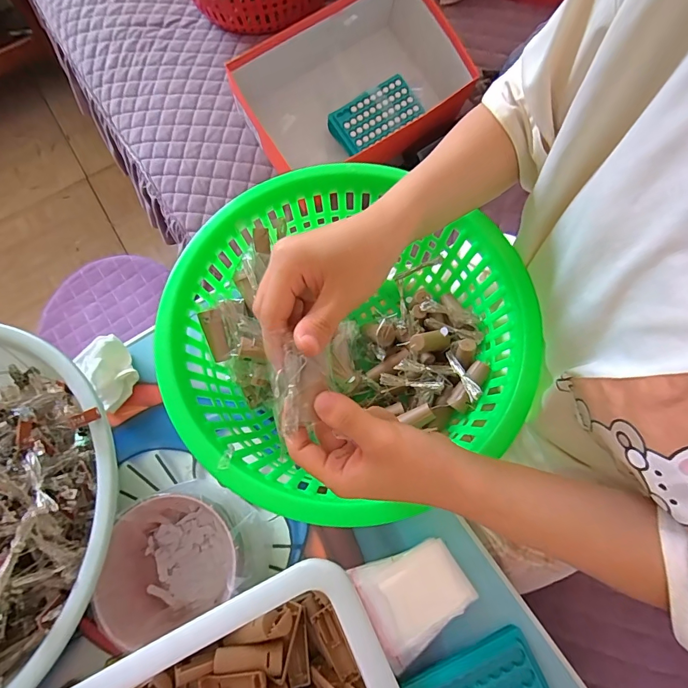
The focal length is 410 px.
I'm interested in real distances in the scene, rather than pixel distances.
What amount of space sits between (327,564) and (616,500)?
206 mm

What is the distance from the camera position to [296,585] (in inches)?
11.17

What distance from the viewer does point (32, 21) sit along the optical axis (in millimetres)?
1109

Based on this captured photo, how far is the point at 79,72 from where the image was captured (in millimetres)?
761

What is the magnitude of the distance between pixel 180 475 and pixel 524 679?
0.367m

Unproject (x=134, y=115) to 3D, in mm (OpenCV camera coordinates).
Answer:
(-355, -387, 690)

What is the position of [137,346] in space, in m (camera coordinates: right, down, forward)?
(-0.241, 0.003, 0.473)

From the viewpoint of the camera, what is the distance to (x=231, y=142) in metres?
0.638

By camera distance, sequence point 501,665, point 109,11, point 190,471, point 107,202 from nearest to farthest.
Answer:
point 501,665 < point 190,471 < point 109,11 < point 107,202

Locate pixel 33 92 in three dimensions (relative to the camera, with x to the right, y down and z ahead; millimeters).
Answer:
(-938, -759, 1229)

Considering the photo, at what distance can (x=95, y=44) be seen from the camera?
74.4cm

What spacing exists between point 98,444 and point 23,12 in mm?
1372

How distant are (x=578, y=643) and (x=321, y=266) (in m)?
0.485

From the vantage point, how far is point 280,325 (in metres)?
0.245

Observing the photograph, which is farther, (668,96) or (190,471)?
(190,471)

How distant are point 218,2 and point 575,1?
24.51 inches

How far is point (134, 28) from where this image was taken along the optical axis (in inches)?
28.53

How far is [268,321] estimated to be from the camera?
0.804ft

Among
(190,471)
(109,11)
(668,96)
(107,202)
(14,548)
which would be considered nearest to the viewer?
(668,96)

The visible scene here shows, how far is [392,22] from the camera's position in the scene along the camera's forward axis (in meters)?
0.646

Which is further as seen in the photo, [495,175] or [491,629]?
[491,629]

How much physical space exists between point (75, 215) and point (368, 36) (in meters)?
0.958
